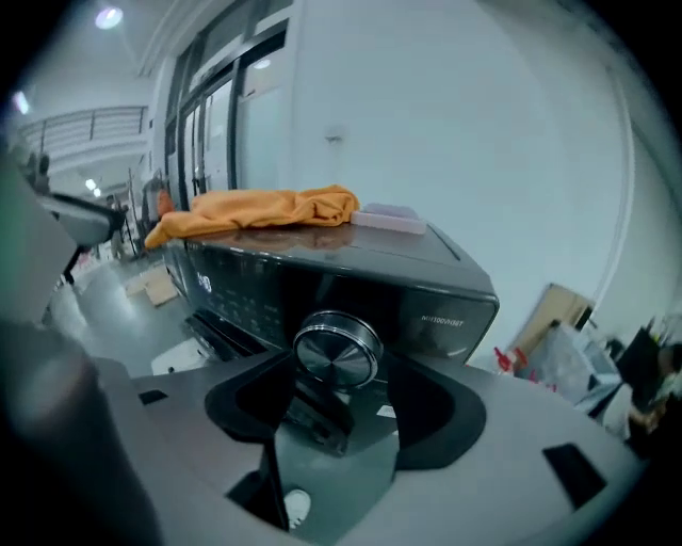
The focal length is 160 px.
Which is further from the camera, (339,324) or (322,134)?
(322,134)

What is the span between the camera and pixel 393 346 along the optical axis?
0.107 metres

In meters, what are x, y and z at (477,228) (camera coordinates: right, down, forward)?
(0.674, -0.210, 0.629)

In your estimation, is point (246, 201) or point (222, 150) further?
point (222, 150)

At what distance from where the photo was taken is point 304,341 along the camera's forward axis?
0.354ft

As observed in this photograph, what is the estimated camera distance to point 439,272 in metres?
0.108

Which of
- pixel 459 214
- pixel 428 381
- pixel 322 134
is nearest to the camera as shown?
pixel 428 381

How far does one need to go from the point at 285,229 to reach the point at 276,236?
1.35 inches

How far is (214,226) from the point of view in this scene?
172mm

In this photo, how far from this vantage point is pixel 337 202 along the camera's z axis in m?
0.234

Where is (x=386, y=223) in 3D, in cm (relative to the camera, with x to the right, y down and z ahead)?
(7.1, -7.4, 23.4)

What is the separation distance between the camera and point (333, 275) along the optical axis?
10.2 cm

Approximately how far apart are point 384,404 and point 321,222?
236 mm

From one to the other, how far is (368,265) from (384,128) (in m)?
0.873

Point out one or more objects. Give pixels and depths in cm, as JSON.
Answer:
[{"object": "round metal dial", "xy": [337, 350], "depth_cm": 10.1}]

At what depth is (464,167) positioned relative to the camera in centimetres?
55.2

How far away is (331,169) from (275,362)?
0.941 m

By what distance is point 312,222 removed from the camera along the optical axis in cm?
21.6
